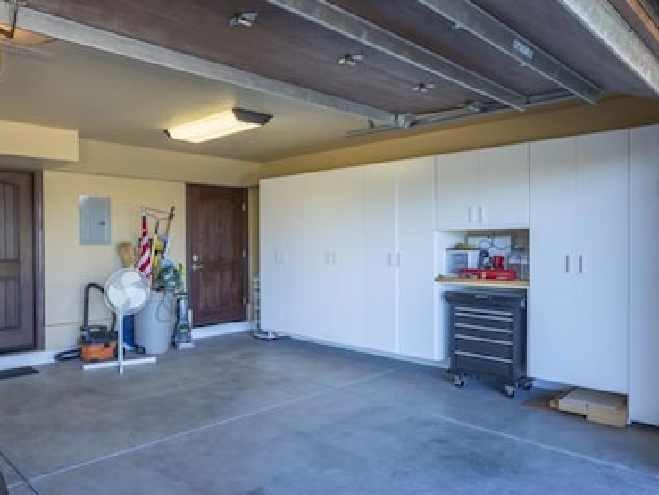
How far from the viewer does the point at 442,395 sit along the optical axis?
4.53 m

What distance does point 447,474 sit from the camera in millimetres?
3014

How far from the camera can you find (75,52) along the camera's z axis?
3304 mm

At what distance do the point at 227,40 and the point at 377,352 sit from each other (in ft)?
13.4

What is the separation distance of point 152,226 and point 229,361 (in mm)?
2352

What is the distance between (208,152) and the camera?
685 cm

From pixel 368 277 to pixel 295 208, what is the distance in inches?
58.4

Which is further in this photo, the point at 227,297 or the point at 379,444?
the point at 227,297

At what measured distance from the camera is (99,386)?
5.08 metres

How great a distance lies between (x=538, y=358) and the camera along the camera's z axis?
4274 mm

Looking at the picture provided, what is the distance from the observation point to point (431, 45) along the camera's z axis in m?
2.80

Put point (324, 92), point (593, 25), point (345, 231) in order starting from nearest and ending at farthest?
point (593, 25) < point (324, 92) < point (345, 231)

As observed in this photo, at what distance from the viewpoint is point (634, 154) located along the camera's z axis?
367 centimetres

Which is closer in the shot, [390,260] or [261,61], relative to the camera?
[261,61]

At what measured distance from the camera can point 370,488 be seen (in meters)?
2.86

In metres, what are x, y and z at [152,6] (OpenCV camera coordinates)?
(-0.78, -1.08, 2.39)

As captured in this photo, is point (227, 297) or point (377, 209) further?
point (227, 297)

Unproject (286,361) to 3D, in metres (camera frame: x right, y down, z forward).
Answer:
(-0.47, 1.30, 5.91)

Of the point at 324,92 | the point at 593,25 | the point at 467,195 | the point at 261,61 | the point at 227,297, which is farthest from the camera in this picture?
the point at 227,297

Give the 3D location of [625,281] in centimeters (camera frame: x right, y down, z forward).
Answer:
(221, 25, 373)

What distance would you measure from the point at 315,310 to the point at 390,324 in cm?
123

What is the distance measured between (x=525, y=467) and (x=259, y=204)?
17.6ft

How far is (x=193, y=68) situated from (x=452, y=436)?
2.90 meters
